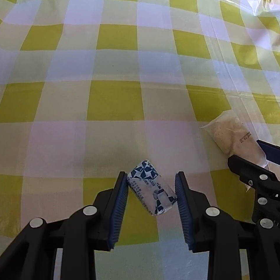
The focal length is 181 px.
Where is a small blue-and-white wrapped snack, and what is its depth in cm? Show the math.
Location: (152, 192)
Edges: (133, 168), (168, 210)
Size in pixels = √((168 − 133)² + (210 − 168)²) = 55 px
True size ≈ 3.6 cm
Depth = focal length × true size ÷ size in pixels = 181 × 3.6 ÷ 55 = 11.8 cm
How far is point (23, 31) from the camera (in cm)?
18.5
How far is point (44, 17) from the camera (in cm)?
19.9
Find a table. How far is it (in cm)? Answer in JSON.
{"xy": [92, 55], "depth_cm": 20.5}
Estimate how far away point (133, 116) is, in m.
0.176
